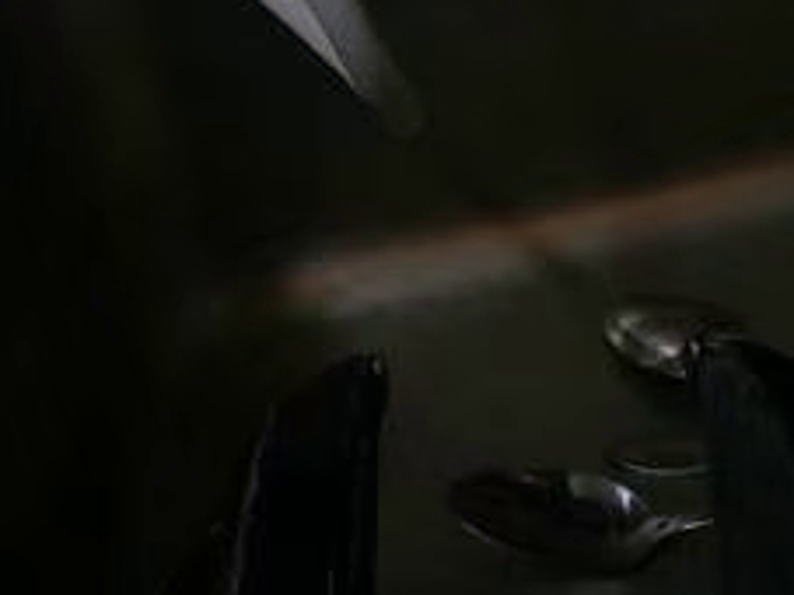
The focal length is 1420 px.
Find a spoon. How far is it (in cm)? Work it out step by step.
Pixel: (568, 519)
Edge pixels: (459, 480), (661, 548)
Span in the image = sqrt((661 - 459)**2 + (548 - 480)**2) = 213 px
True span ~ 7.1 cm
Distance from the camera = focal length * true span / span in the image = 1420 * 7.1 / 213 = 47.3 cm
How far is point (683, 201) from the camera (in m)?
0.55
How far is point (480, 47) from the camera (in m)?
0.52
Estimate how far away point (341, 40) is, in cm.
33.2
